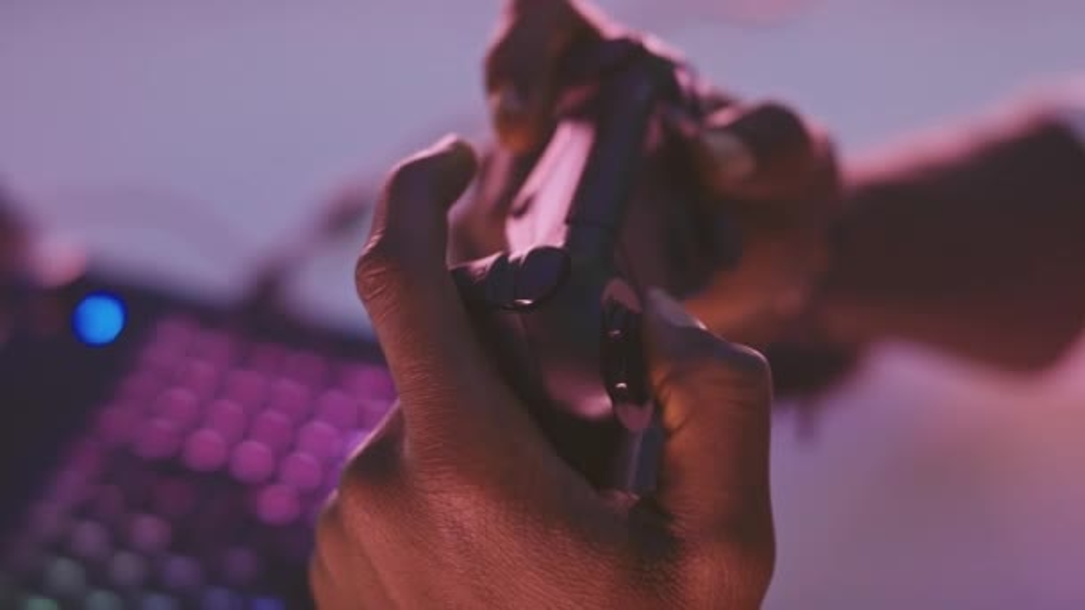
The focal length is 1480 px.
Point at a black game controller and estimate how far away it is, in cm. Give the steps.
Location: (582, 279)
Opposite edges: (571, 464), (611, 43)
Size in the image = sqrt((611 - 571)^2 + (464 - 43)^2) = 423 px
Actual size ≈ 9.5 cm
Depth = focal length * actual size / size in the image = 1480 * 9.5 / 423 = 33.2 cm
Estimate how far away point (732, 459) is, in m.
0.31
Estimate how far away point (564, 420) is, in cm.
33.0
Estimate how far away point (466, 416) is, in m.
0.32
